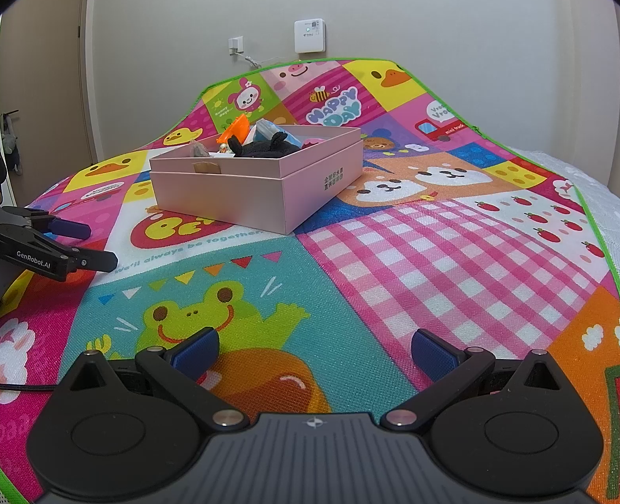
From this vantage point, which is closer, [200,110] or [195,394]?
[195,394]

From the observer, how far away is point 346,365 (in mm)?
133

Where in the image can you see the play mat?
(449, 252)

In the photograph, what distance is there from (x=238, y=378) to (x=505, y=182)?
479 mm

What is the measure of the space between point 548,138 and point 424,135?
79.8cm

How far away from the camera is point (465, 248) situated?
0.21 metres

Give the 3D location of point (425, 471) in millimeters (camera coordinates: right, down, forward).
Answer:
(19, 36, 36)

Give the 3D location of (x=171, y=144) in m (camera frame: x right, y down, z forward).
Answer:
(-0.382, -0.297, 0.708)

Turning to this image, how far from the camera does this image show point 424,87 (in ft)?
2.10

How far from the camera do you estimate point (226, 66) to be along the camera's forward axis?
1.24 metres

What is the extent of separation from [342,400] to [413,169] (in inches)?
15.77

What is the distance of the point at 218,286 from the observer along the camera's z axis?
0.640 feet

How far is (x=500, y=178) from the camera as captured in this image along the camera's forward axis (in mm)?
416

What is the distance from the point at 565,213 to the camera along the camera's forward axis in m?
0.29

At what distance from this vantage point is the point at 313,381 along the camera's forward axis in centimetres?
12.9

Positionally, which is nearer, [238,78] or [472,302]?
[472,302]

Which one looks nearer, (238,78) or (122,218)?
(122,218)

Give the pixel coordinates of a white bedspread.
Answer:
(587,173)

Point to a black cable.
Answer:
(22, 386)

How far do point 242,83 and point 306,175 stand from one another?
2.270ft
